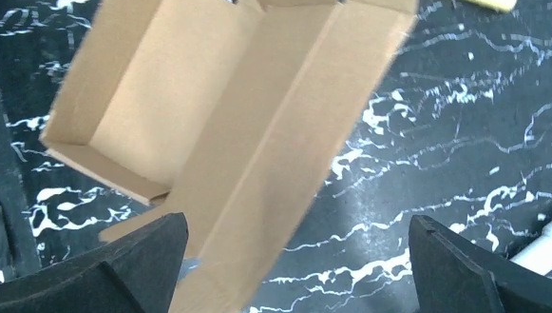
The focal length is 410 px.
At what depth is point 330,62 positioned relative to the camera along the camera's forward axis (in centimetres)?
23.2

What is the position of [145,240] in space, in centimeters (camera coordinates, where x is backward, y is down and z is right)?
(-11.7, 2.3, -3.6)

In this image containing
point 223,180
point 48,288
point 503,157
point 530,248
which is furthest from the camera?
point 503,157

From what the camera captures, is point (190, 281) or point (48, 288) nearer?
point (48, 288)

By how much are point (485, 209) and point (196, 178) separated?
0.811ft

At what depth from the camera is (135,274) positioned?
0.109m

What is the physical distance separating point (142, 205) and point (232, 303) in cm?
17.6

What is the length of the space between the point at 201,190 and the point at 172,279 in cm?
14.8

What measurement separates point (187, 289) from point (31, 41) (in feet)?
0.938

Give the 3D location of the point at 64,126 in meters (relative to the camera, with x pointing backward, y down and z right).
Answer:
(-0.341, -0.023, -0.165)

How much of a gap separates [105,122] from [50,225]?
4.13 inches

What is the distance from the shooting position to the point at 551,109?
34.2cm

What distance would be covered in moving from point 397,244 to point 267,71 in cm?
18.8

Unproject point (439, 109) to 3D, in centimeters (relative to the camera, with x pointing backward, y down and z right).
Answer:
(-35.2, -4.1, 14.4)

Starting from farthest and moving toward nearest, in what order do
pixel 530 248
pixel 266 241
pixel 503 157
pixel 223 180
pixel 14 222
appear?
pixel 14 222 → pixel 503 157 → pixel 530 248 → pixel 223 180 → pixel 266 241

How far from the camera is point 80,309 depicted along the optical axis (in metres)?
0.085

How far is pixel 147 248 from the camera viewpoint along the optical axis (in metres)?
0.117

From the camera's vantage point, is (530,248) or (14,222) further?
(14,222)

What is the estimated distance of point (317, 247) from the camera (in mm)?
359

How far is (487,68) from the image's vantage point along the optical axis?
0.348 meters

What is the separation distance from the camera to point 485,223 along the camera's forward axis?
34.5cm

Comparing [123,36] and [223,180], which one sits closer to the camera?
[223,180]

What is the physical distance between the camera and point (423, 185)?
0.352m
